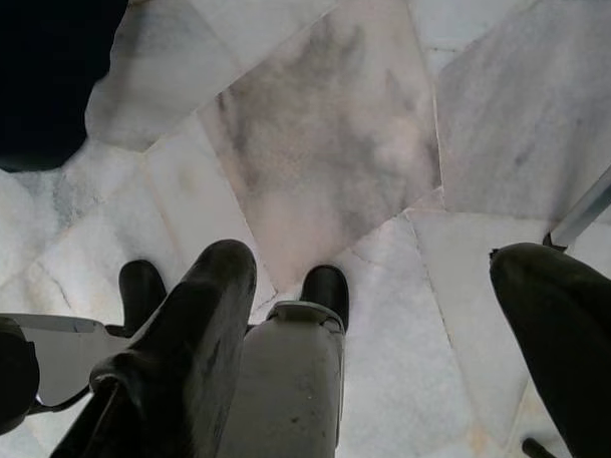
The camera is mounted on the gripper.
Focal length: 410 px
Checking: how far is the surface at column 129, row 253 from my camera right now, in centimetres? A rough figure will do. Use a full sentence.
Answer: Relative to the camera, the surface at column 129, row 253 sits at a depth of 63 centimetres.
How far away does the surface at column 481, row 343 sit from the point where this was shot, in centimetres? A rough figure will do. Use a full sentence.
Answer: The range from the camera to the surface at column 481, row 343 is 57 centimetres.
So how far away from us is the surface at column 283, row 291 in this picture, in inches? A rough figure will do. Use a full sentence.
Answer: The camera is separated from the surface at column 283, row 291 by 24 inches.
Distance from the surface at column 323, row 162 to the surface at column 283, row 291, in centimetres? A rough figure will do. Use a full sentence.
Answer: The surface at column 323, row 162 lies at a distance from the surface at column 283, row 291 of about 20 centimetres.
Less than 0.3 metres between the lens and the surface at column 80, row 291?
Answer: Nope
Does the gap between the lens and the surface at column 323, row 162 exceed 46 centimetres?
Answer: Yep
